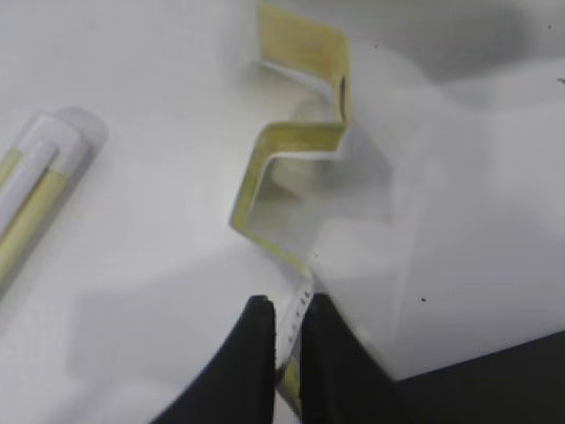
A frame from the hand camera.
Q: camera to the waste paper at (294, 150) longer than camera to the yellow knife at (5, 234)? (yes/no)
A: Yes.
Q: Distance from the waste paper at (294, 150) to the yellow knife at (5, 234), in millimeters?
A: Roughly 80 mm.
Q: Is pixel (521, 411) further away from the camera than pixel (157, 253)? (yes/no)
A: No.
